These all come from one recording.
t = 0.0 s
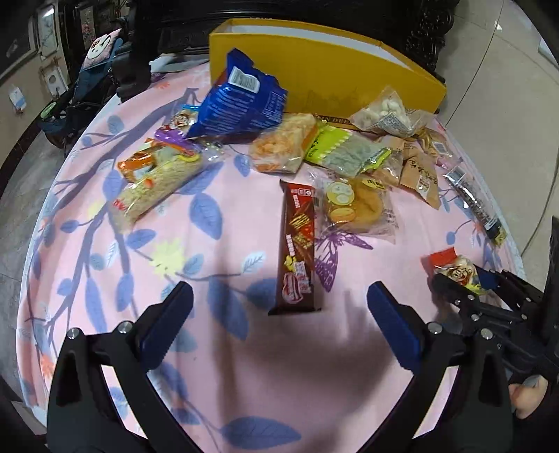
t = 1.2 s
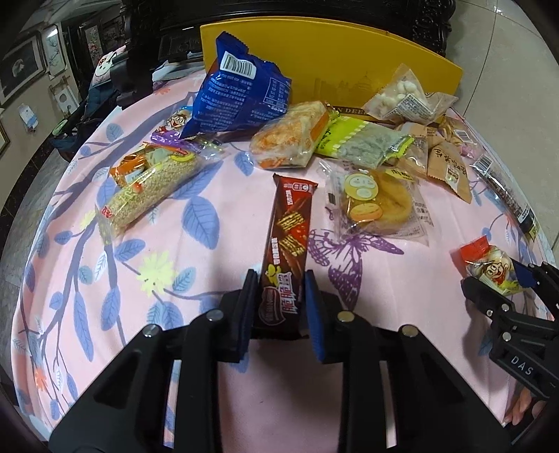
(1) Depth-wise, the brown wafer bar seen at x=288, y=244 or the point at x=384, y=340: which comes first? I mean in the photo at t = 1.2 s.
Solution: point at x=384, y=340
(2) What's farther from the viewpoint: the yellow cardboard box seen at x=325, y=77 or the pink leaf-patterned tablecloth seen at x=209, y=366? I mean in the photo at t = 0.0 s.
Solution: yellow cardboard box
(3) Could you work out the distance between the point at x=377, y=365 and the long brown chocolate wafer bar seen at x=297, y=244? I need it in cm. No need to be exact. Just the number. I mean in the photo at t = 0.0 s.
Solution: 12
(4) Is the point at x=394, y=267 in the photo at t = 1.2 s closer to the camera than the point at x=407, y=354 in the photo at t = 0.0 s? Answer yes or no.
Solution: no
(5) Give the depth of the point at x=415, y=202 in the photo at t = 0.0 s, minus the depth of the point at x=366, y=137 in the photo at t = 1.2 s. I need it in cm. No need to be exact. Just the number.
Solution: 5
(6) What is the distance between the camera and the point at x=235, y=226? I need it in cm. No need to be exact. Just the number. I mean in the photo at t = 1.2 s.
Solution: 15
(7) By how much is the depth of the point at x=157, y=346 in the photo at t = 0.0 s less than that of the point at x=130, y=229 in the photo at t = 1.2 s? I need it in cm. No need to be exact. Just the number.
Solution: 8
